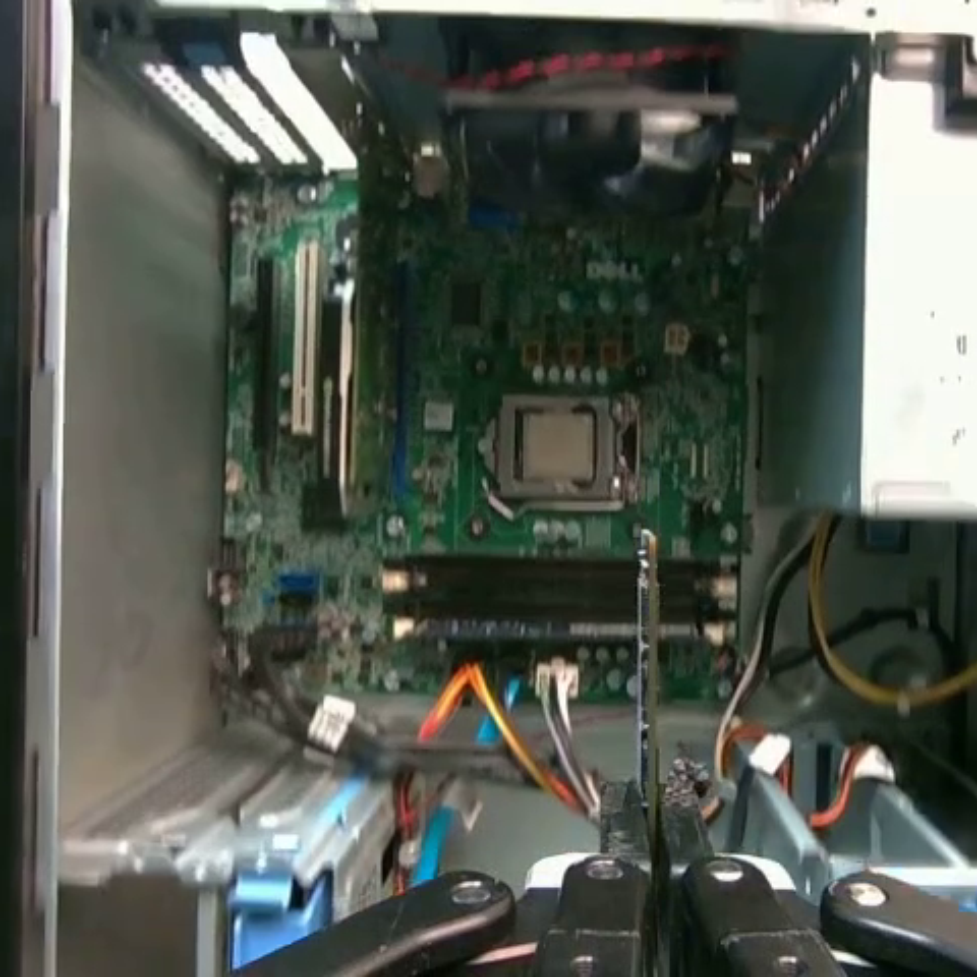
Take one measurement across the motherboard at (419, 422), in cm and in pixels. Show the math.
Actual size: about 24.2 cm
Edge pixels: (229, 412), (746, 440)
Apparent size = sqrt((746 - 229)^2 + (440 - 412)^2) = 518 px
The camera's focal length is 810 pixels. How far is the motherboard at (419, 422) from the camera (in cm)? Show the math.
Distance = focal length * actual size / apparent size = 810 * 24.2 / 518 = 37.8 cm
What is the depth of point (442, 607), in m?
0.367
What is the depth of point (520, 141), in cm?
27.3
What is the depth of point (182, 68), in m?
0.257
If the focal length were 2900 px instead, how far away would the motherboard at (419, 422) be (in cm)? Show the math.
Distance = focal length * actual size / apparent size = 2900 * 24.2 / 518 = 135.5 cm
